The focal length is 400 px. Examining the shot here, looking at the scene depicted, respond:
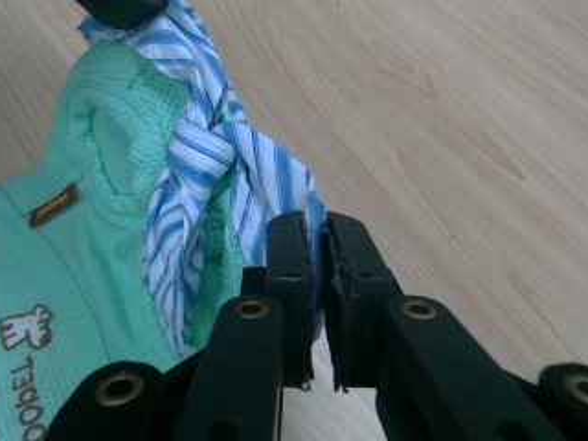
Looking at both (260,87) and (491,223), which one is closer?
(491,223)

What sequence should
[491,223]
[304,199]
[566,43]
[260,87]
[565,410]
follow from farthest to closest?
[566,43] → [260,87] → [491,223] → [304,199] → [565,410]

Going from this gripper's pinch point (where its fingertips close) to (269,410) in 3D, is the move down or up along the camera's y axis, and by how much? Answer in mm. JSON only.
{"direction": "down", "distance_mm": 17}

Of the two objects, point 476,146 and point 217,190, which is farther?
point 476,146

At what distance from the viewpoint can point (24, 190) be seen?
21.1 centimetres

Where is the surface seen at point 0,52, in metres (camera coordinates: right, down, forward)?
(-0.188, -0.108, 0.246)

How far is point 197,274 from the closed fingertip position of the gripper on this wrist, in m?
0.03

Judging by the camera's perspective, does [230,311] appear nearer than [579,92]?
Yes

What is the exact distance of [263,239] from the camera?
98 millimetres

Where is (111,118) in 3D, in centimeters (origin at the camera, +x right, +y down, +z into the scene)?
(-6.1, -3.4, 13.1)

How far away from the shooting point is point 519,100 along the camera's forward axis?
26.4 cm

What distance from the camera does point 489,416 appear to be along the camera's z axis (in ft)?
0.16

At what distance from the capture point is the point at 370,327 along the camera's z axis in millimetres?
75

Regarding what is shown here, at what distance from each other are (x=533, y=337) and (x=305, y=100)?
0.595 ft

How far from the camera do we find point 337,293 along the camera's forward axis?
82 millimetres

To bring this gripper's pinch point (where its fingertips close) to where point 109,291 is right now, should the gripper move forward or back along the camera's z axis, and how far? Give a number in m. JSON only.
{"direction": "forward", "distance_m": 0.075}

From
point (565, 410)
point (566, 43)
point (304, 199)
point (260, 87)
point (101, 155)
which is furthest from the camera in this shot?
point (566, 43)

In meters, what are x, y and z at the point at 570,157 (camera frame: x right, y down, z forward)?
(0.169, -0.039, 0.249)

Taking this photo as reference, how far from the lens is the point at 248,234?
0.321 ft

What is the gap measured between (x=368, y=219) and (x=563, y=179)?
0.405 feet

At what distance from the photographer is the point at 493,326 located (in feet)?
0.67

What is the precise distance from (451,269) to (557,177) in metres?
0.09

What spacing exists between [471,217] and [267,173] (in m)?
0.17

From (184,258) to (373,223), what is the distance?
0.454 ft

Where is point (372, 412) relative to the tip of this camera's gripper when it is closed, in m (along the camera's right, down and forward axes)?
(0.031, 0.082, 0.072)

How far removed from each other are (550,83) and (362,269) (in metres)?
0.27

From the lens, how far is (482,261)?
0.22 m
